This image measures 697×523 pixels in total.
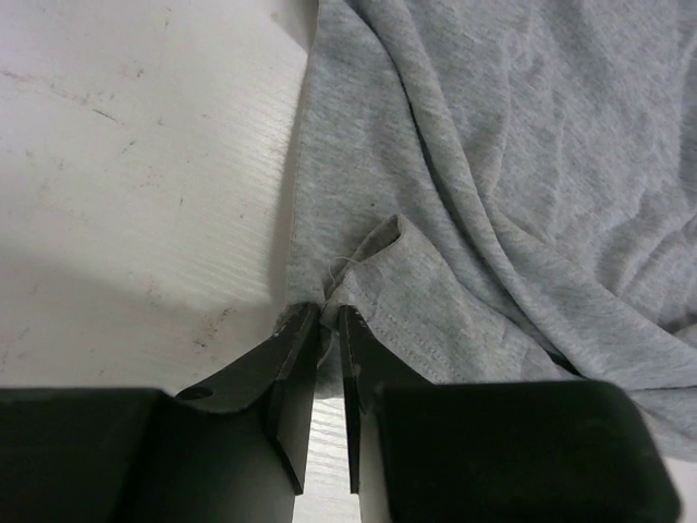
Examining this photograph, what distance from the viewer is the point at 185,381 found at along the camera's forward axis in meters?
0.15

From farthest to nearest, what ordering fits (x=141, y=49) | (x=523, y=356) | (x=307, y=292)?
(x=523, y=356)
(x=307, y=292)
(x=141, y=49)

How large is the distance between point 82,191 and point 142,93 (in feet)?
0.11

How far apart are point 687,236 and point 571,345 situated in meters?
0.11

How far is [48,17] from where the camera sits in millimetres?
116

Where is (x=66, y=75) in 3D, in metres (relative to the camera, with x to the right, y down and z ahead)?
(-0.078, -0.055, 0.120)

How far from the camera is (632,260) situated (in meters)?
0.20

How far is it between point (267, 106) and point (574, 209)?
14.3cm

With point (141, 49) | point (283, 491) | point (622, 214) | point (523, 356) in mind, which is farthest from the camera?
point (622, 214)

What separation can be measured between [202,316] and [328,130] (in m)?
0.08

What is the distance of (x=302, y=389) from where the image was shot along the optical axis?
0.359ft

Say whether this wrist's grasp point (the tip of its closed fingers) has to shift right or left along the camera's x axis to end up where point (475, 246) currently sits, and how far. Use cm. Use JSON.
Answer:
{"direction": "right", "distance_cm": 5.8}

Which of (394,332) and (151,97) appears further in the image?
(394,332)

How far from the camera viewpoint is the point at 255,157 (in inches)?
5.58

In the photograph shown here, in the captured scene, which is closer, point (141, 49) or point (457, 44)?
point (141, 49)

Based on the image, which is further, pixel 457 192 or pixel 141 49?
pixel 457 192

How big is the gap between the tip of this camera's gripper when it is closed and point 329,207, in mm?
38

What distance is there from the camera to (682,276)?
225 millimetres

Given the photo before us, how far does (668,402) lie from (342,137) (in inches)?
8.31

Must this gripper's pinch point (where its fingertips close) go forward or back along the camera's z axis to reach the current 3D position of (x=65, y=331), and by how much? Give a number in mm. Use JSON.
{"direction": "back", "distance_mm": 19}

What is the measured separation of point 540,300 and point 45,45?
19.1 cm

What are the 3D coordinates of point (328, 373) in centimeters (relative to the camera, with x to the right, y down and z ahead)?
(-0.4, 3.8, 15.4)

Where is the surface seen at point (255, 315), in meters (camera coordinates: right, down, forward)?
(-0.030, 0.017, 0.151)

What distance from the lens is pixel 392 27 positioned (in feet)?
0.48

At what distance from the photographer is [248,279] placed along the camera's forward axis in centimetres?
14.8

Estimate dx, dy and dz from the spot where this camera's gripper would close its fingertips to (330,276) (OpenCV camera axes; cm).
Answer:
(0.1, -1.3, 0.5)

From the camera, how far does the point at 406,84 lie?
152 millimetres
